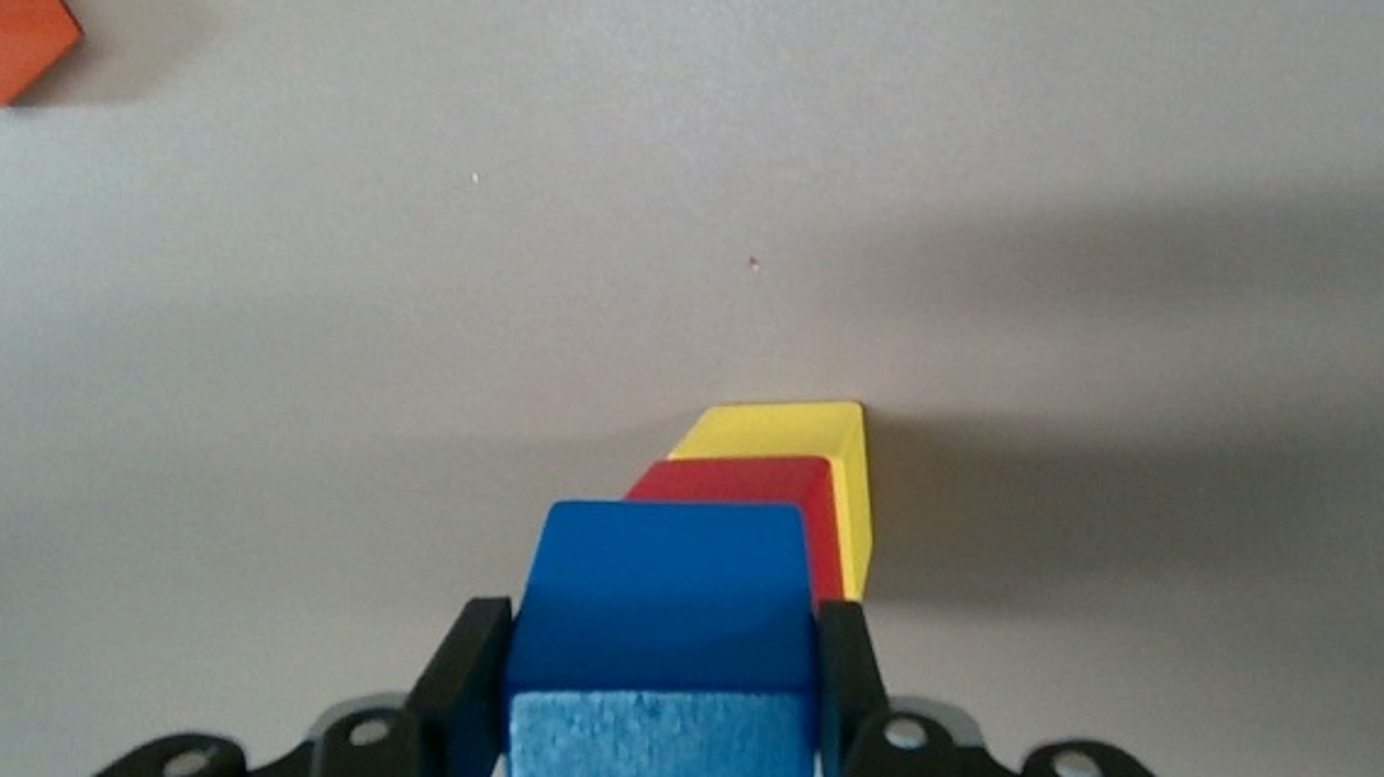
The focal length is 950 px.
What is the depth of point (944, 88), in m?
0.267
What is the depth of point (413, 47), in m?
0.301
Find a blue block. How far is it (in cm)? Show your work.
Pixel: (663, 666)
Endpoints: (508, 696), (815, 696)
Span in pixels = 815 − 508 = 307 px
Actual span ≈ 4.3 cm
Depth = focal length × actual span / span in pixels = 950 × 4.3 / 307 = 13.3 cm
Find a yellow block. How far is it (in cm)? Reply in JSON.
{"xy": [734, 429], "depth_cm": 28.2}
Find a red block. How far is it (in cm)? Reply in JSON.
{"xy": [712, 478], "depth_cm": 23.6}
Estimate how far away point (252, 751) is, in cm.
38.8
